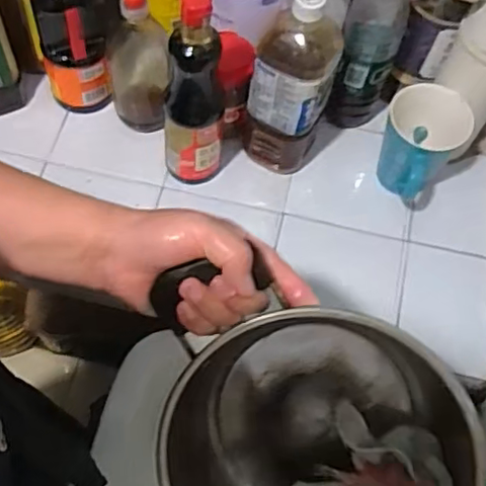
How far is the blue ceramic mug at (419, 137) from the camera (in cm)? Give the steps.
Edges: (456, 92), (379, 183)
Real size ≈ 13.4 cm
Size in the image = √((456 - 379)² + (183 - 92)²) = 119 px
Focal length ≈ 630 px
Distance from the camera = focal length · real size / size in the image = 630 · 13.4 / 119 = 70.9 cm
